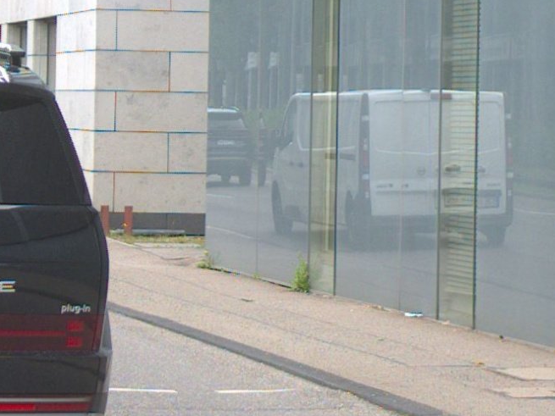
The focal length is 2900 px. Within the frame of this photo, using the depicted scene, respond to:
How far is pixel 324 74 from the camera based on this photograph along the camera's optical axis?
86.4ft

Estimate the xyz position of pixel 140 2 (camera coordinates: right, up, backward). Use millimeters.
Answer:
(-1698, 2541, -36036)

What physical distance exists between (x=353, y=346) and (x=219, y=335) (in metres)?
1.28

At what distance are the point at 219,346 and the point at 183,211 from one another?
16.1m

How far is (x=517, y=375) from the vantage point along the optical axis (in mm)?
17923

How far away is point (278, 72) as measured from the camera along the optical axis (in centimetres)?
2797

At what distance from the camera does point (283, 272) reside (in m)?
27.6

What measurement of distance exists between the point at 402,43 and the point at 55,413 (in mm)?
14813

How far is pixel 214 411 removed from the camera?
1582cm

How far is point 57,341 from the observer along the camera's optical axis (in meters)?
8.90

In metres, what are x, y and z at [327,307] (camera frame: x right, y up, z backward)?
(0.42, -0.83, -24.62)

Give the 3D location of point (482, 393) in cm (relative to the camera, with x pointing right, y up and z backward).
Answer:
(116, -105, -1669)

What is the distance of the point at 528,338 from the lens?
2018 cm

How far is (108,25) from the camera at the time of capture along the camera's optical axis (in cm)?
3690

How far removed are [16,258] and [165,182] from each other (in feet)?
89.6

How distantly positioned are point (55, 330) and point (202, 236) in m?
27.1

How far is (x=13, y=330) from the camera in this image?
888 cm

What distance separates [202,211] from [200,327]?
47.7 ft
